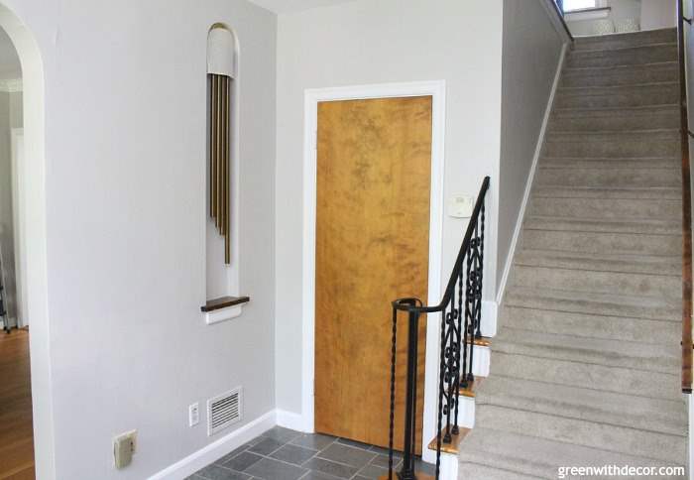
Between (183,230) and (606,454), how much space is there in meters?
2.30

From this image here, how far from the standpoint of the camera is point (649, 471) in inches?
98.2

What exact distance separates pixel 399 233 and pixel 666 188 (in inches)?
72.2

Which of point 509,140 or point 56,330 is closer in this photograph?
point 56,330

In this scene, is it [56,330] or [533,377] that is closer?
[56,330]

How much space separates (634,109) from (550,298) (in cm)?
210

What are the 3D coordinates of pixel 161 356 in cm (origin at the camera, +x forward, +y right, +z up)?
(299, -95, -60)

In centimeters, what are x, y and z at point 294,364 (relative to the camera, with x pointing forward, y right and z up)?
(385, -34, -82)

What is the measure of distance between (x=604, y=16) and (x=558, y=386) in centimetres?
612

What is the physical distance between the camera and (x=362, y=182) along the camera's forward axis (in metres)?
3.56

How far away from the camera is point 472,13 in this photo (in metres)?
3.19

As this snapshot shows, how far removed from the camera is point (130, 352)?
281 centimetres

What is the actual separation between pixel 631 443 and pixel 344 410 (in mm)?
1703

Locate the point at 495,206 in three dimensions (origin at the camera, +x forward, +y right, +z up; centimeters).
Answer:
(319, 81, 18)

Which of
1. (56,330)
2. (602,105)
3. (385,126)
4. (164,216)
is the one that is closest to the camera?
(56,330)

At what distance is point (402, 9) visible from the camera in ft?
11.1

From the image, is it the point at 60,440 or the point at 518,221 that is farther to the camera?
the point at 518,221

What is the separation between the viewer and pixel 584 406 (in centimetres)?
277

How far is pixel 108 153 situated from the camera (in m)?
2.64

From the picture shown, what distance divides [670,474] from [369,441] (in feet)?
5.66

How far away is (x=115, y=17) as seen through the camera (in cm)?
265

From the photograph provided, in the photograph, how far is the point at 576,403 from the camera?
9.17 ft

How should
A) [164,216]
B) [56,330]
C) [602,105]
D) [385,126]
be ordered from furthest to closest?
[602,105]
[385,126]
[164,216]
[56,330]
